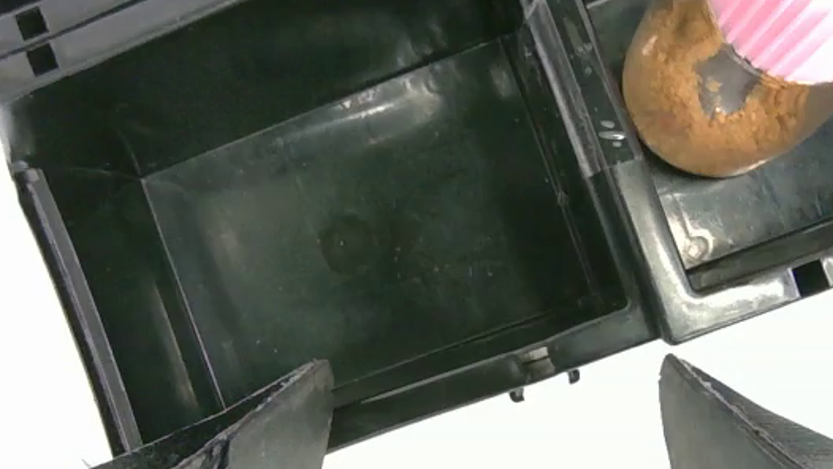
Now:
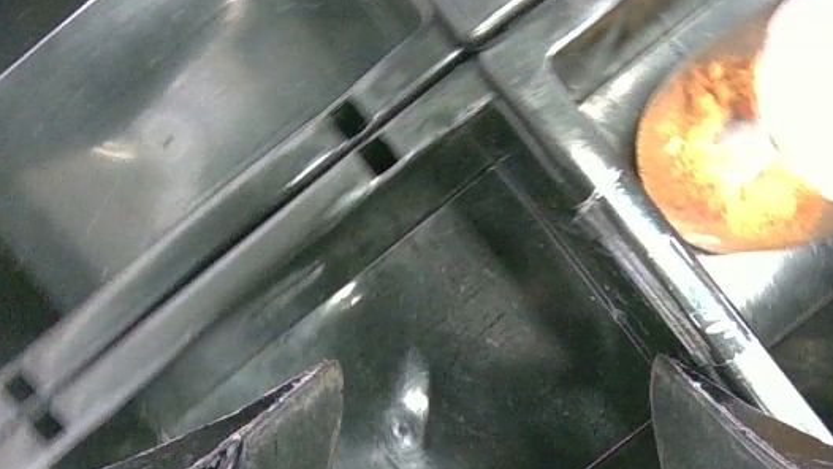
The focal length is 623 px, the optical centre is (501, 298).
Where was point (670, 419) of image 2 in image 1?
on the gripper
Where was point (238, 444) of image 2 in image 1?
on the gripper
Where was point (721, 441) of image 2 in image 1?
on the gripper
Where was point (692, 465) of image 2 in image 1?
on the gripper
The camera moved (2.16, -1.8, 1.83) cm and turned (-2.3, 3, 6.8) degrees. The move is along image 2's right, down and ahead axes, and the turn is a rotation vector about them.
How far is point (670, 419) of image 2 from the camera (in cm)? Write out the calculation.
In image 1: it moves with the camera, so can't triangulate
Estimated depth ≈ 13.2 cm
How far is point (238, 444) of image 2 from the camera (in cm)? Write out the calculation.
In image 1: it moves with the camera, so can't triangulate
Estimated depth ≈ 9.4 cm
